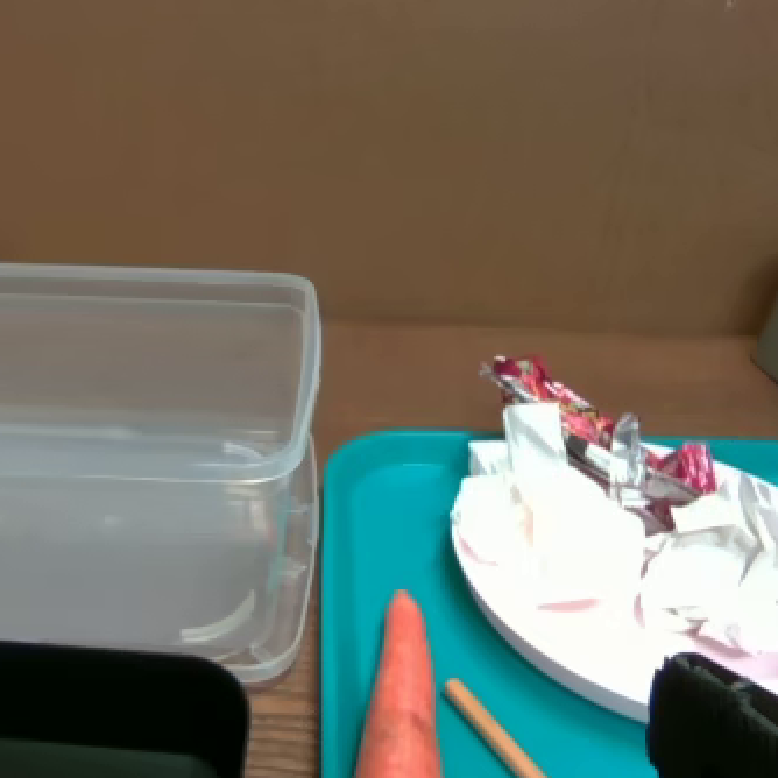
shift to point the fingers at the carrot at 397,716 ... right 4 centimeters / down 13 centimeters
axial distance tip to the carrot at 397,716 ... 12 centimeters
